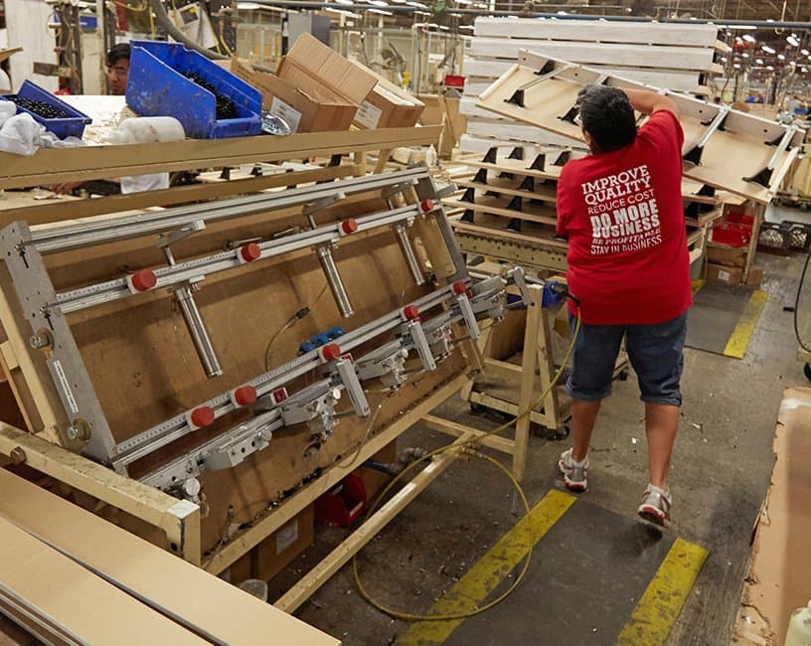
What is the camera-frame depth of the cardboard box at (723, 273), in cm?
700.0
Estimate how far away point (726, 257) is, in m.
7.012
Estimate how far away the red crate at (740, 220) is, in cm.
675.8
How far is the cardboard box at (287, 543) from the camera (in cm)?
263.7
